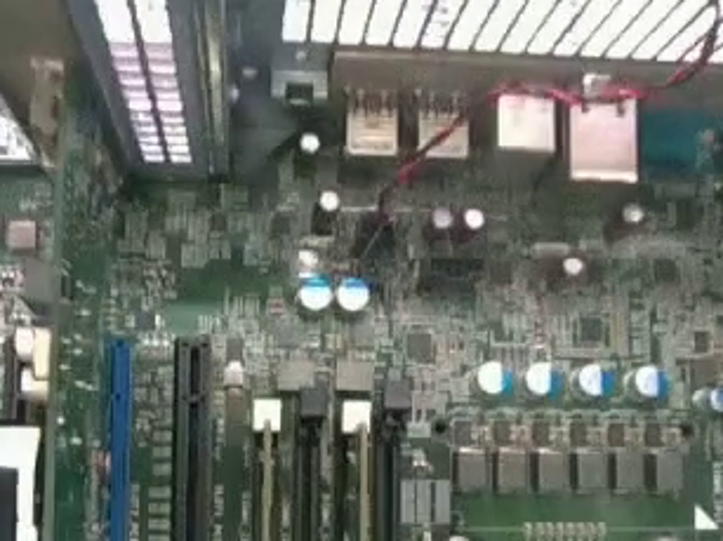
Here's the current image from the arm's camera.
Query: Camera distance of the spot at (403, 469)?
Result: 24 centimeters
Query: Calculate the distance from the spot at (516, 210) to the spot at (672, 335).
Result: 5 centimeters
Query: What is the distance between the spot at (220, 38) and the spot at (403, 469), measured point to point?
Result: 12 centimeters
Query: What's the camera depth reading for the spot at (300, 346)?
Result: 24 centimeters
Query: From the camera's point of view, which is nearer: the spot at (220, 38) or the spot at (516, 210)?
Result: the spot at (220, 38)
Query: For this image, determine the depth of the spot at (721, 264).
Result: 26 centimeters
